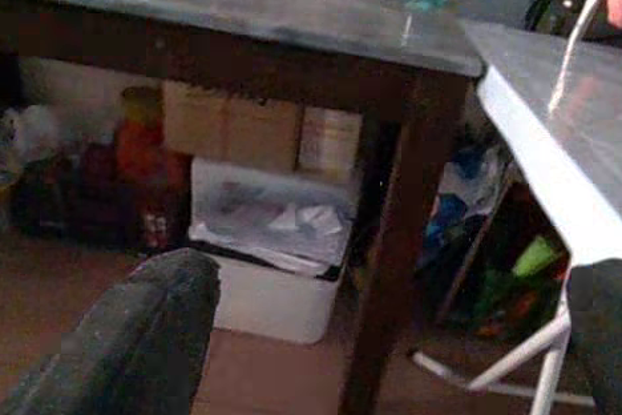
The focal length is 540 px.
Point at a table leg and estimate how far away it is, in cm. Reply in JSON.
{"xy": [427, 133], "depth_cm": 68.3}
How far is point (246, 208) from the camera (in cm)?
112.3
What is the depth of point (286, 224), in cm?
109.3
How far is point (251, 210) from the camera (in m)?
1.117
